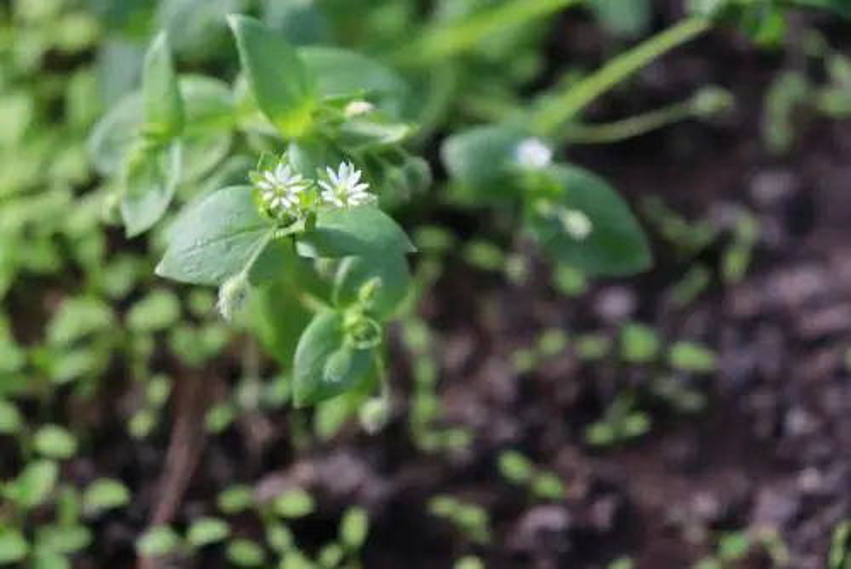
Query: Tell me how far it is between the flower cluster near (x=300, y=188) and the green stem near (x=613, y=75). A rough figure will do.
Result: 3 inches
Query: whats closer to the camera the green stem near (x=613, y=75) or the flower cluster
Result: the flower cluster
Query: Camera distance of the green sprout leaf near (x=220, y=241)? A rough figure will do.
Result: 10 inches
Query: what is distance of the surface at (x=799, y=452) to the camera
A rough figure will do.
Result: 12 inches
Query: Estimate depth: the surface at (x=53, y=24). A rough figure will do.
Result: 14 inches
Query: Length of the straight line joining the green sprout leaf near (x=220, y=241) and the surface at (x=799, y=452)? A rough figure will do.
Result: 4 inches
Query: Between the surface at (x=53, y=24) and the surface at (x=113, y=4), what's the distance? A rough figure will do.
Result: 1 inch
Query: Depth reading at the surface at (x=57, y=421)? A rough figure will do.
Result: 13 inches
